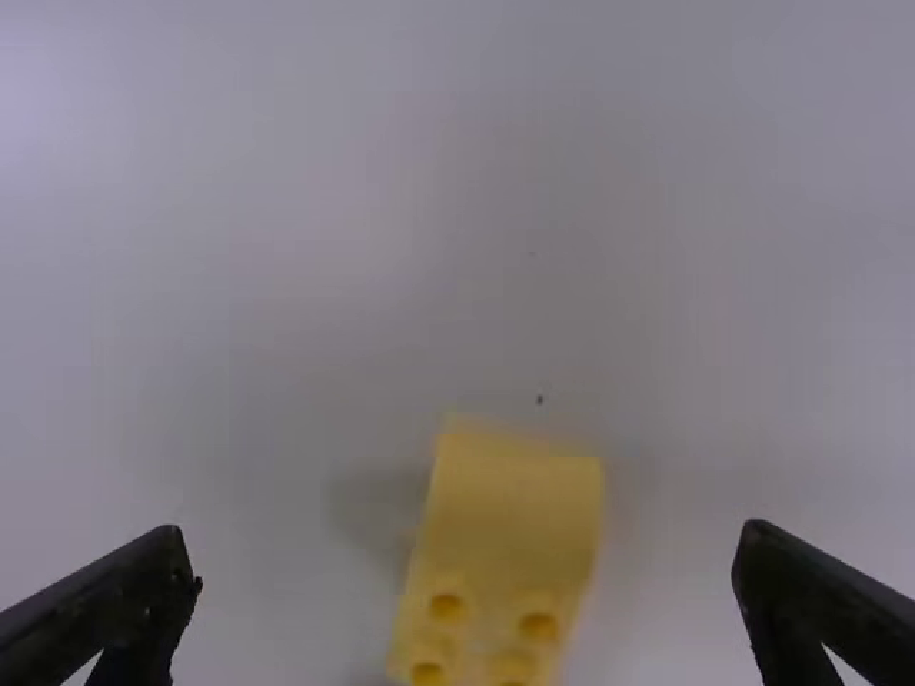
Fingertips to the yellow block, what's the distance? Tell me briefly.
The yellow block is 0.7 cm away.
